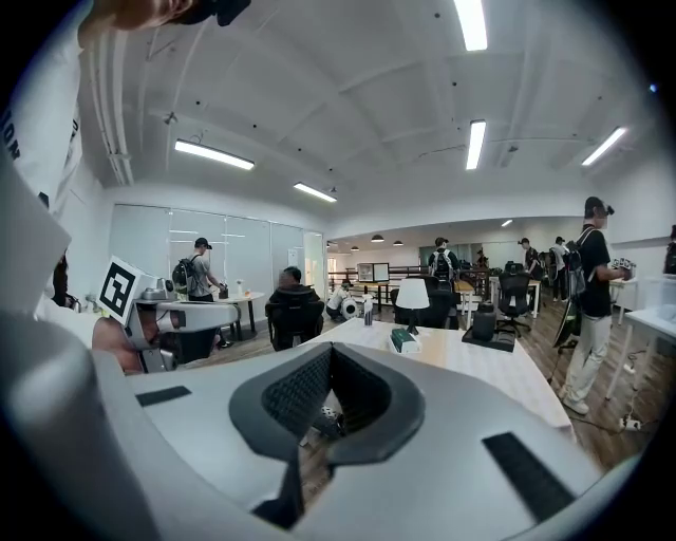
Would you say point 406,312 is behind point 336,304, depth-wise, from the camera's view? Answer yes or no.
no
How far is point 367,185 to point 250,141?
11.0 feet
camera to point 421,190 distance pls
11.8 feet
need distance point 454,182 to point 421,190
2.8 feet
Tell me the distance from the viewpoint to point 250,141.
7.5 feet
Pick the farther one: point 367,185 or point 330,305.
point 367,185
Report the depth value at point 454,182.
10.1 feet
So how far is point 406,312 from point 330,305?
7.9 feet
